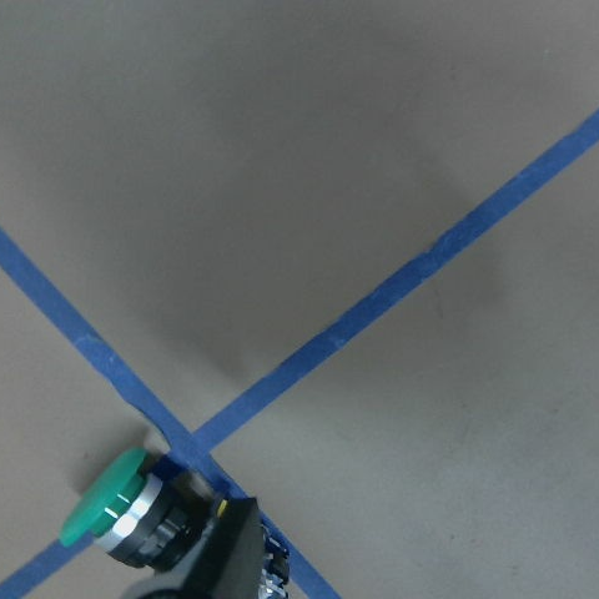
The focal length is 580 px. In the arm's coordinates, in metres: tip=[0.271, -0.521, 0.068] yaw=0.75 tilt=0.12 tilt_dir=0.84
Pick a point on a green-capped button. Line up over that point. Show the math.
Green-capped button: pixel (106, 499)
Spot straight below the gripper: (396, 425)
Error right in the image ≈ -0.102 m
Error up in the image ≈ -0.009 m
Image right, in the arm's axes = (cos(yaw), sin(yaw)) = (cos(0.75), sin(0.75)) = (0.732, 0.682)
Image up, in the arm's axes = (-sin(yaw), cos(yaw)) = (-0.682, 0.732)
Move = error right × image right + error up × image up = -0.102 × (0.732, 0.682) + (-0.009) × (-0.682, 0.732) = (-0.069, -0.076) m
Goal = tip + move = (0.271, -0.521) + (-0.069, -0.076) = (0.202, -0.597) m
Distance to move = √((-0.069)² + (-0.076)²) = 0.103 m
Lined up before the move (within 0.02 m)? 0.103 ≥ 0.02, so no
